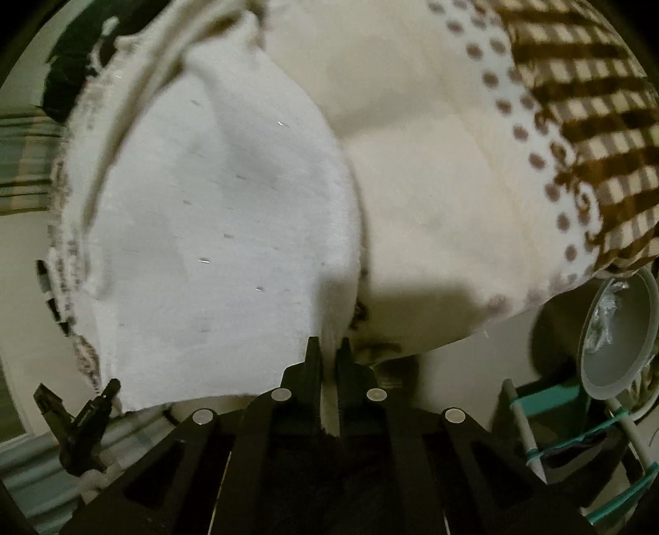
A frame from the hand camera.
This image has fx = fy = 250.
**Question:** The spot at pixel (x=264, y=295) is how far from the camera in cm?
**Answer:** Approximately 13.5 centimeters.

**Question:** Which one is less deep in the scene, the spot at pixel (x=302, y=370) or the spot at pixel (x=346, y=280)?
**Answer:** The spot at pixel (x=302, y=370) is nearer.

**Question:** How far does the spot at pixel (x=266, y=418) lie from the point of view of this shot in cm?
**Answer:** Approximately 6.4 centimeters.

**Question:** The spot at pixel (x=280, y=418) — depth in cm?
**Answer:** The spot at pixel (x=280, y=418) sits about 6.9 centimeters away.

